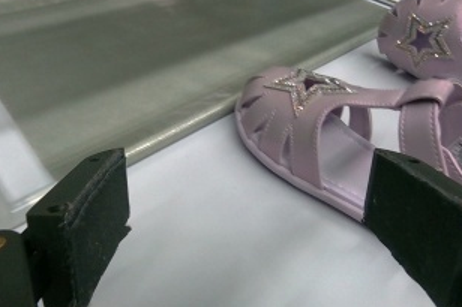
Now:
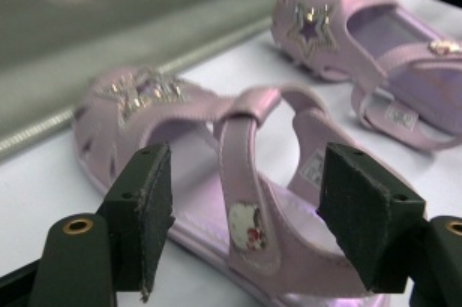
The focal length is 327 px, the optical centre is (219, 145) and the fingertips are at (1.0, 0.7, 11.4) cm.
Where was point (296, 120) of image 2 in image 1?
[444, 111]
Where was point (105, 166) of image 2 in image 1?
[279, 144]
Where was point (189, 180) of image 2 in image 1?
[336, 159]
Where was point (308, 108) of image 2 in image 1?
[459, 101]
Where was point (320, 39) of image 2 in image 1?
[433, 49]
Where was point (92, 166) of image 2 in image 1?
[260, 145]
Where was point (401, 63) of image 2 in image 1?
out of view
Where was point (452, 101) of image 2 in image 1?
out of view
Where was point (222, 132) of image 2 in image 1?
[401, 114]
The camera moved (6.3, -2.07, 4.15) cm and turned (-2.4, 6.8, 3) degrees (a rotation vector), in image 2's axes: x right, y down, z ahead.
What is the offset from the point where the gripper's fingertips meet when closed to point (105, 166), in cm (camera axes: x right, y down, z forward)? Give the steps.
In image 1: (279, 144)
Lens distortion: small
Without the rotation = (279, 144) rotated by (2.4, -6.8, -3) degrees = (239, 128)
Shift in x = 239 − 105 = 134 px
Pixels from centre = 239 − 219 = 20 px
Depth = (focal length × move right − pixels from centre × move ahead) / shift = (327 × 6.3 − 20 × 4.15) / 134 = (2060.1 − 83) / 134 = 1977.1 / 134 = 14.8 cm
Right of the camera = (x − centre x) × depth / focal length = (105 − 219) × 14.8 / 327 = -5.2 cm
Down from the camera = (y − centre y) × depth / focal length = (166 − 145) × 14.8 / 327 = 1.0 cm
Offset = (right, down, depth) − fingertips = (-5.2, 1.0, 14.8) − (1.0, 0.7, 11.4) = (-6.2, 0.3, 3.4) cm
If I closed now, would that point be between the fingertips? no
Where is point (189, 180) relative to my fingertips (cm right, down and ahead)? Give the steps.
In image 1: (336, 159)
Lens distortion: small
Without the rotation = (336, 159) rotated by (2.4, -6.8, -3) degrees = (294, 140)
Shift in x = 294 − 189 = 105 px
Pixels from centre = 294 − 219 = 75 px
Depth = (focal length × move right − pixels from centre × move ahead) / shift = (327 × 6.3 − 75 × 4.15) / 105 = (2060.1 − 311.25) / 105 = 1748.85 / 105 = 16.7 cm
Right of the camera = (x − centre x) × depth / focal length = (189 − 219) × 16.7 / 327 = -1.5 cm
Down from the camera = (y − centre y) × depth / focal length = (180 − 145) × 16.7 / 327 = 1.8 cm
Offset = (right, down, depth) − fingertips = (-1.5, 1.8, 16.7) − (1.0, 0.7, 11.4) = (-2.5, 1.1, 5.3) cm
If I closed now, would that point be between the fingertips? no
